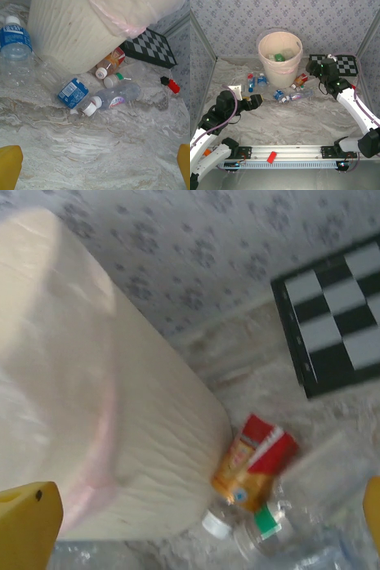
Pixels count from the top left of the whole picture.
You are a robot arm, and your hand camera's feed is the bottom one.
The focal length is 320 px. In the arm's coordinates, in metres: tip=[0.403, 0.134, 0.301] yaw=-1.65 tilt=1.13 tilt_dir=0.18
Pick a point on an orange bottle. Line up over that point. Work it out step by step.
Orange bottle: pixel (251, 465)
Spot straight below the gripper: (352, 560)
Error right in the picture ≈ -0.070 m
Error up in the picture ≈ 0.086 m
Picture right, in the arm's axes = (cos(yaw), sin(yaw)) = (cos(-1.65), sin(-1.65)) = (-0.079, -0.997)
Picture up, in the arm's axes = (-sin(yaw), cos(yaw)) = (0.997, -0.079)
Move = error right × picture right + error up × picture up = -0.070 × (-0.079, -0.997) + 0.086 × (0.997, -0.079) = (0.091, 0.063) m
New position = tip + move = (0.403, 0.134) + (0.091, 0.063) = (0.494, 0.197) m
Distance to move = √(0.091² + 0.063²) = 0.111 m
Lined up before moving (within 0.02 m)? 0.111 ≥ 0.02, so no
